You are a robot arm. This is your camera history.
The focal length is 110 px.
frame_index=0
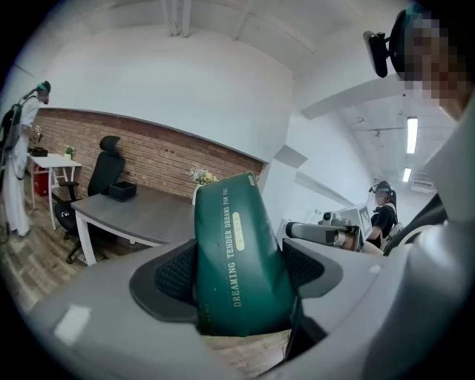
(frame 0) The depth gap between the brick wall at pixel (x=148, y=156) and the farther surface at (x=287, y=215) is 0.571 metres.
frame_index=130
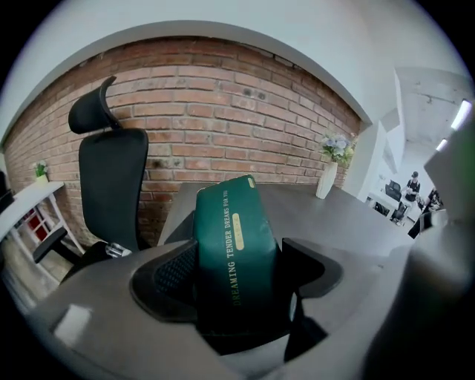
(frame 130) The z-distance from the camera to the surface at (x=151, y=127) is 0.361 metres.
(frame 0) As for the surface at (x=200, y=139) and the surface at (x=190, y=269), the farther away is the surface at (x=200, y=139).
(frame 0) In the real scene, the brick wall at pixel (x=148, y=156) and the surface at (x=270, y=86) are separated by 1.646 metres, point to point.
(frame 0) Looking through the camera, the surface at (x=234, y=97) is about 1.000 metres away.
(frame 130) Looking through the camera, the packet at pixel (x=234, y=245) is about 0.091 metres away.
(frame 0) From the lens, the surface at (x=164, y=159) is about 1.034 metres away.
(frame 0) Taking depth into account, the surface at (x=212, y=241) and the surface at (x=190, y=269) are 0.029 metres apart.
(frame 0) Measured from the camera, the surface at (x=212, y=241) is 0.083 metres away.
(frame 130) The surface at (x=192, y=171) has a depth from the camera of 0.496 metres.
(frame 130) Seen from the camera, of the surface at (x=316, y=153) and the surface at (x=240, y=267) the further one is the surface at (x=316, y=153).
